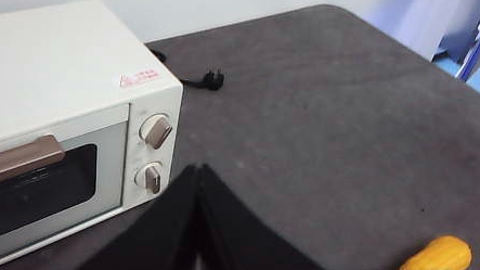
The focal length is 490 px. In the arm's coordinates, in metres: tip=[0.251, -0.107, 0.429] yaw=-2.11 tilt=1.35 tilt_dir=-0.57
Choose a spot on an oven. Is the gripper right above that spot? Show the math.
Oven: at (3, 114)
Spot straight below the gripper: below the image
Gap right in the image ≈ -0.154 m
Gap up in the image ≈ 0.269 m
Image right, in the arm's axes = (cos(yaw), sin(yaw)) = (cos(-2.11), sin(-2.11)) = (-0.513, -0.858)
Image up, in the arm's axes = (-sin(yaw), cos(yaw)) = (0.858, -0.513)
Move = gap right × image right + gap up × image up = -0.154 × (-0.513, -0.858) + 0.269 × (0.858, -0.513) = (0.310, -0.006) m
Target = tip + move = (0.251, -0.107) + (0.310, -0.006) = (0.561, -0.113) m
Distance to move = √(0.310² + (-0.006)²) = 0.310 m
Lined up (within 0.02 m)? 0.310 ≥ 0.02, so no
